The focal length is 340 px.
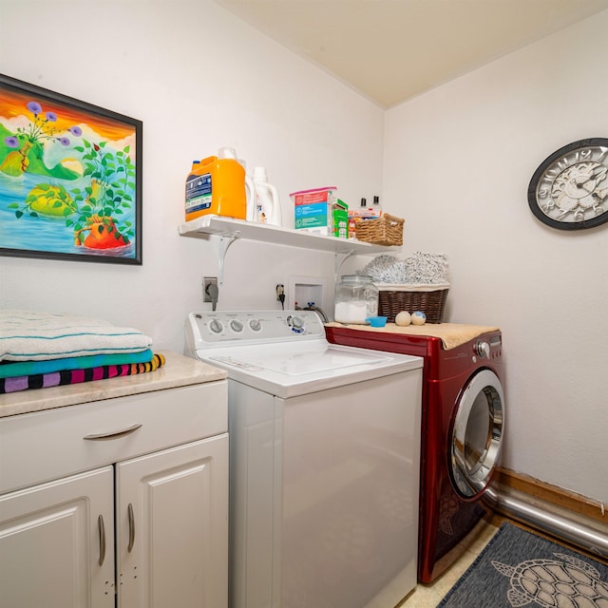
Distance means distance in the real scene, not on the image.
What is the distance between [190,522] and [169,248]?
1.10m

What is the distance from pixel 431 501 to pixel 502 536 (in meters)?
0.79

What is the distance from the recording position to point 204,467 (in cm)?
104

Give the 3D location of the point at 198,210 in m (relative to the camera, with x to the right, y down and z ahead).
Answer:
(-0.45, -0.40, 1.44)

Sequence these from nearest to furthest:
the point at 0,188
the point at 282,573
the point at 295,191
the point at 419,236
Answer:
the point at 282,573 → the point at 0,188 → the point at 295,191 → the point at 419,236

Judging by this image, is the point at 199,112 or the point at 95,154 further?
the point at 199,112

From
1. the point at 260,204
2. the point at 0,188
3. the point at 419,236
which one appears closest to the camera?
the point at 0,188

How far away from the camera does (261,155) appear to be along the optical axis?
74.2 inches

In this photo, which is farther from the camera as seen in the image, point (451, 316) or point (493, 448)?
point (451, 316)

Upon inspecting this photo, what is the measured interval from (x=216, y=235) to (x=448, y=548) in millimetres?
1795

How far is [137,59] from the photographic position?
1.45m

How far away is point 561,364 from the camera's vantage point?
1.83m

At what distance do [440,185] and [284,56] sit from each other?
128 cm

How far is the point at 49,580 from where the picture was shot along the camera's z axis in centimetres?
79

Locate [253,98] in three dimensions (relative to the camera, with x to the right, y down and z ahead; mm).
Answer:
(-276, -1118, 1842)

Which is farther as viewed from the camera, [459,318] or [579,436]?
[459,318]

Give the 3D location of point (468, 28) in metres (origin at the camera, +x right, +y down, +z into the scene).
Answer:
(0.90, -1.50, 1.84)

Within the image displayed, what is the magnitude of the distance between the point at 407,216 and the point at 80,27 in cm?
208

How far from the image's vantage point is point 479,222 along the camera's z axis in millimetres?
2150

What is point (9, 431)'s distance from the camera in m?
0.73

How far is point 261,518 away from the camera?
1018 mm

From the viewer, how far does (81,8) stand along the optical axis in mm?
1307

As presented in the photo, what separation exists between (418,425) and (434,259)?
3.24 ft
